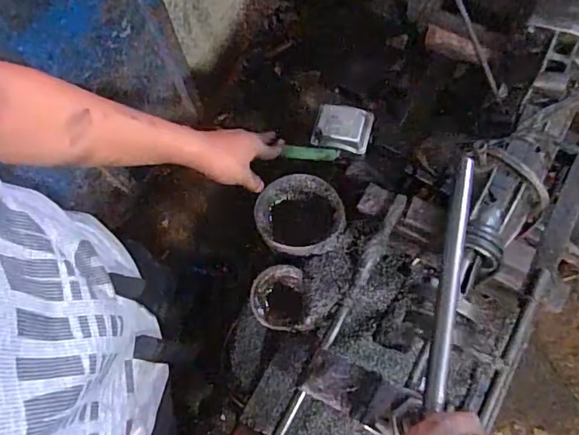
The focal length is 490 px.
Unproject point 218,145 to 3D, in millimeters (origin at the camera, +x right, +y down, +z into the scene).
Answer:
(-80, -82, 561)

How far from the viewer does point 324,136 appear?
0.76 m

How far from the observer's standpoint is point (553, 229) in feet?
2.46

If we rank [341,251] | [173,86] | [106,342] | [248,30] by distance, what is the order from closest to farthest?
[106,342], [341,251], [173,86], [248,30]

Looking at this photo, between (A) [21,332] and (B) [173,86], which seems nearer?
(A) [21,332]

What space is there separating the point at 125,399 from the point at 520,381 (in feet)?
3.63

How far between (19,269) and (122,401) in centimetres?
14.3

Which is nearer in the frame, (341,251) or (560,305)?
(341,251)

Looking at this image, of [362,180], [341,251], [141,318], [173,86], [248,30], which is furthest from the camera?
[248,30]

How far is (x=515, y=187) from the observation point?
587mm

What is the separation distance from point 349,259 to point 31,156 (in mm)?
388

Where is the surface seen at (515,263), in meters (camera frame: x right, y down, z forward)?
(0.297, 0.060, 0.646)

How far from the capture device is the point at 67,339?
1.116 feet

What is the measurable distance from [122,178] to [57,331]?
916mm

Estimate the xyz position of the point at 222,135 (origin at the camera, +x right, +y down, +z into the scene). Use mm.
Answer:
(-78, -95, 578)

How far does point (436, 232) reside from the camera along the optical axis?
0.65 meters

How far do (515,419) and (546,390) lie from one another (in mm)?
104

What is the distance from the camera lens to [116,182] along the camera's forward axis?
120.4 cm

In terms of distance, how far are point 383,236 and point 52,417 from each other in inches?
17.00

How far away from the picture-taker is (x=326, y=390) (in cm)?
57.8

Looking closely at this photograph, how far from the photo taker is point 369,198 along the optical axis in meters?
0.69

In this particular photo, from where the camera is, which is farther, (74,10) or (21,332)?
(74,10)

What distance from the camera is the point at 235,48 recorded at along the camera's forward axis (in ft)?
4.58
